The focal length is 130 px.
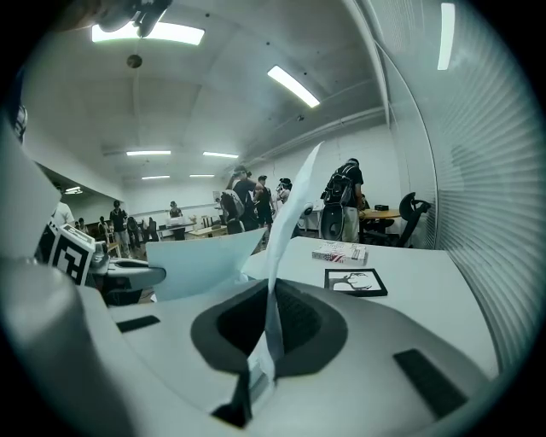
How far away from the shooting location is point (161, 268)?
7.11 inches

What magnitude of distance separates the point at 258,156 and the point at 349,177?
3.767 meters

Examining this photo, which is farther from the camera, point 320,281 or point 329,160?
point 329,160

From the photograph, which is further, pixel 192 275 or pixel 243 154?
pixel 243 154

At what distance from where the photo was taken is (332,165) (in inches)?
119.74

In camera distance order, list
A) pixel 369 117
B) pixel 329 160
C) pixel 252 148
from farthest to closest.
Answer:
pixel 252 148
pixel 329 160
pixel 369 117

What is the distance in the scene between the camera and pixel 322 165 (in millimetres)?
3241

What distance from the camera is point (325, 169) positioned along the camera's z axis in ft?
10.510

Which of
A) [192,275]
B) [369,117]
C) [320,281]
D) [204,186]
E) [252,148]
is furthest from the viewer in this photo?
[204,186]

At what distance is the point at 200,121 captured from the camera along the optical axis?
9.264 feet

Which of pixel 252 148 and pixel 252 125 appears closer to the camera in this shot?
pixel 252 125

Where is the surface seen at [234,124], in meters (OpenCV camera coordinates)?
(-1.123, -2.721, 3.244)

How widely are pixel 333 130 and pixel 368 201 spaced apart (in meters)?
1.882

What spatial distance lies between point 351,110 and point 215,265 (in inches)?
151.14

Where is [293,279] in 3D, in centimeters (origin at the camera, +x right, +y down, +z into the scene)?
(8.6, 25.0, 47.9)

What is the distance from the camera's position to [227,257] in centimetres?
27.7

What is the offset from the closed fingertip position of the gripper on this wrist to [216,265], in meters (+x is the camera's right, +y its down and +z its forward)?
(-0.118, 0.057, 0.158)

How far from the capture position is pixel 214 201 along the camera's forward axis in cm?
631.6

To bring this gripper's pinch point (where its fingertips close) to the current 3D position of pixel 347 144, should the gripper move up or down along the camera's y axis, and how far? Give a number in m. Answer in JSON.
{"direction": "up", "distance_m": 1.816}

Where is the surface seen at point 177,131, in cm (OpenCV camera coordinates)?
(-280.7, -251.9, 291.1)

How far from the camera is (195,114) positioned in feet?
8.297

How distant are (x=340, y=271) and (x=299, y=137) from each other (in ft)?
11.588

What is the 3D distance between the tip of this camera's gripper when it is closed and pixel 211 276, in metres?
0.223

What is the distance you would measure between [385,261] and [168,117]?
4.577 m

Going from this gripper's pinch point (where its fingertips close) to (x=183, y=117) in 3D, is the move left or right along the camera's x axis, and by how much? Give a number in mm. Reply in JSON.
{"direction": "left", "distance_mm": 2305}

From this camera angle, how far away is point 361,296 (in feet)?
1.009

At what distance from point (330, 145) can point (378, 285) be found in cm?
359.8
